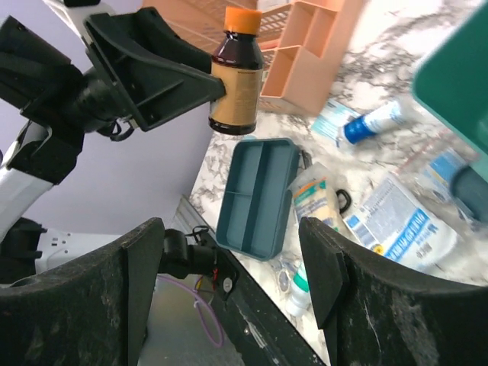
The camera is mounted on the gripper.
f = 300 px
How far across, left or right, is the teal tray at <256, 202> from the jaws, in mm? 32 right
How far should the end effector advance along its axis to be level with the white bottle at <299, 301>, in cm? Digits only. 5.6
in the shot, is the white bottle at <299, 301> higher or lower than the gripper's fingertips lower
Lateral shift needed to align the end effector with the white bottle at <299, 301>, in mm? 82 right
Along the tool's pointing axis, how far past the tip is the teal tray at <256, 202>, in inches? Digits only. 9.9
